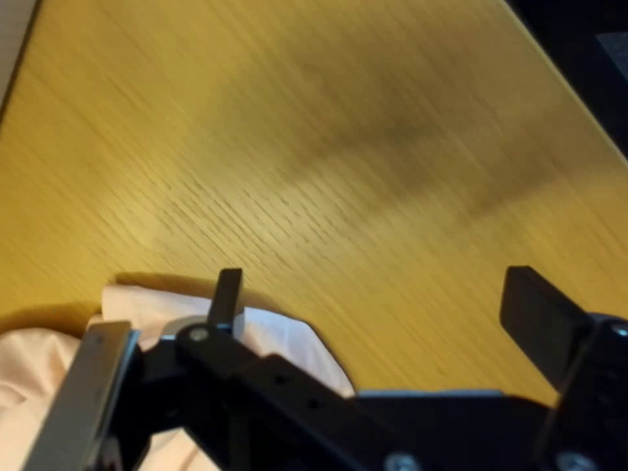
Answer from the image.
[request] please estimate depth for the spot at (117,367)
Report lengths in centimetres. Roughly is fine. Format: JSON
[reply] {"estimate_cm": 10}
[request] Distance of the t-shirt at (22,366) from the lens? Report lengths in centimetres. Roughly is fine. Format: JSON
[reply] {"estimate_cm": 24}
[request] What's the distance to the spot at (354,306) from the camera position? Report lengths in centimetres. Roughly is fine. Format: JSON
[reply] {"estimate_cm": 24}
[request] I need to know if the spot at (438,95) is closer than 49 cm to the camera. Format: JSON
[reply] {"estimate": true}
